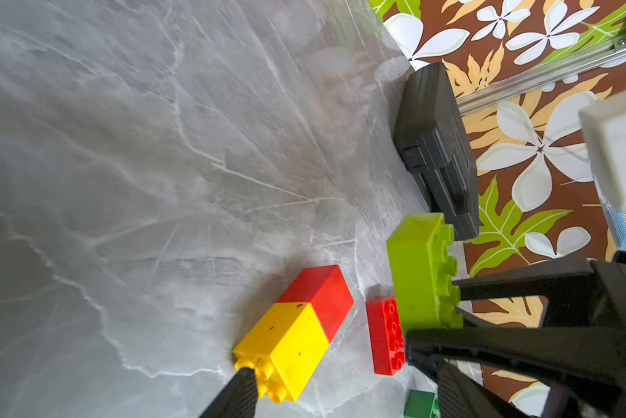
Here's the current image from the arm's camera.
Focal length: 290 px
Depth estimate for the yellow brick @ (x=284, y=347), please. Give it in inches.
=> About 6.2 in.
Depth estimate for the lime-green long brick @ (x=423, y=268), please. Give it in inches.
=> About 4.9 in.
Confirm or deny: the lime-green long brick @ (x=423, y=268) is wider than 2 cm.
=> yes
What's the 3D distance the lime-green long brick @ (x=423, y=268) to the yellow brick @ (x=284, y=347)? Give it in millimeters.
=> I'd say 87 mm.
